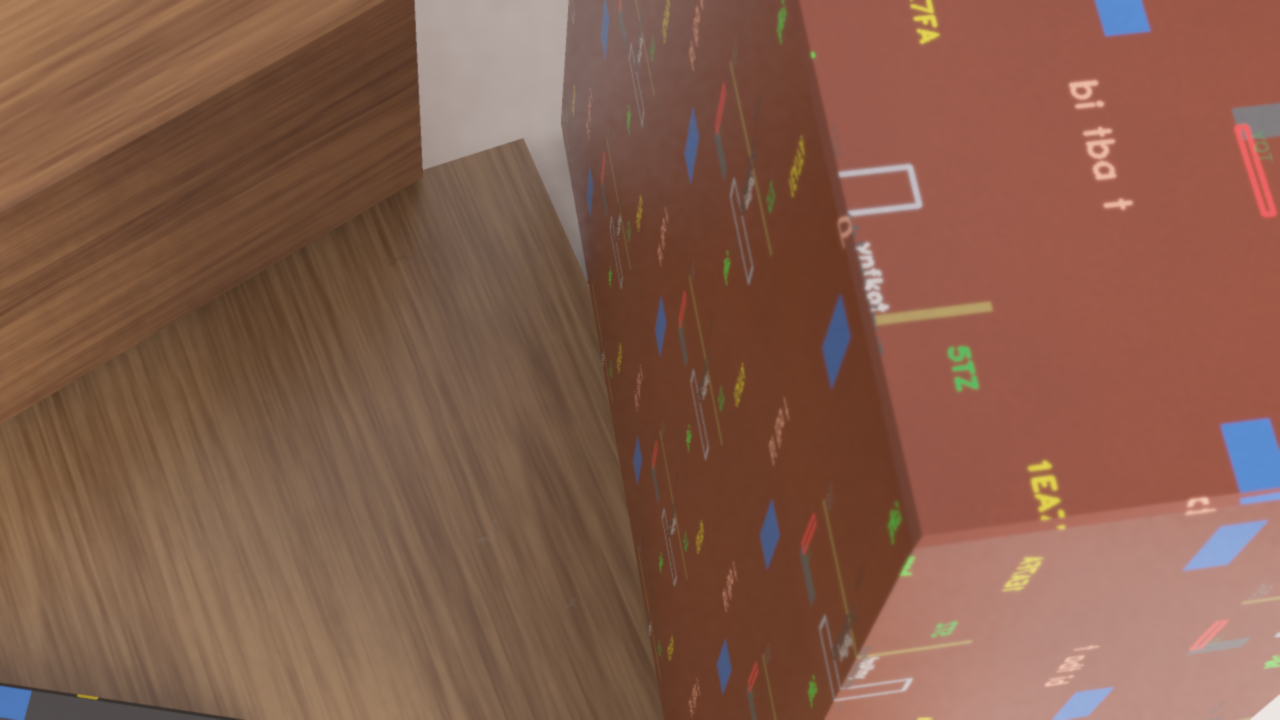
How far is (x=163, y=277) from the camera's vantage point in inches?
15.94

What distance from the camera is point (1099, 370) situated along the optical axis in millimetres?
203

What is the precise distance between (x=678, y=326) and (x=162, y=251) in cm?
12.1

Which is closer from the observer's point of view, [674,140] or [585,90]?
[674,140]

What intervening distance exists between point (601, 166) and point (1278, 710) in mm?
161

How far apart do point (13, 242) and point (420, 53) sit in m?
0.116

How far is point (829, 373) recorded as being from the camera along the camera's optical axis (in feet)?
0.726

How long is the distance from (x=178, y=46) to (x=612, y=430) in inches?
4.35

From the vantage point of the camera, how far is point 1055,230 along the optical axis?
0.209 meters

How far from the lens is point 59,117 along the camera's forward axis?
1.186 ft

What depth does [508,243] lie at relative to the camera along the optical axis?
43.5 cm

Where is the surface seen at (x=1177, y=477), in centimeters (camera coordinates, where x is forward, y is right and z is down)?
(19.9, 4.9, 1.1)

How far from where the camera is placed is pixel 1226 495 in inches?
7.81

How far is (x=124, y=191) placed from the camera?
373 mm

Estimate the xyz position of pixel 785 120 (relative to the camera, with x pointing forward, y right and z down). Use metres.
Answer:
(0.227, 0.015, -0.025)

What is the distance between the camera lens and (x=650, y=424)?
1.195ft

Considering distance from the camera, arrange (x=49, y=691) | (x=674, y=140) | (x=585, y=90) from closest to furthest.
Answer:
(x=674, y=140) → (x=49, y=691) → (x=585, y=90)

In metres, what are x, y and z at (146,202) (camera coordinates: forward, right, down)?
(0.380, -0.086, -0.027)

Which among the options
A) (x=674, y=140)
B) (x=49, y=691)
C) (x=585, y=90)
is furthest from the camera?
(x=585, y=90)

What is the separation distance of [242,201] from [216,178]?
0.043 ft

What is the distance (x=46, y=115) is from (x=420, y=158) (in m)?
0.089

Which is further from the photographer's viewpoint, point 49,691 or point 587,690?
point 587,690

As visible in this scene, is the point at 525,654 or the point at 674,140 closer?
the point at 674,140
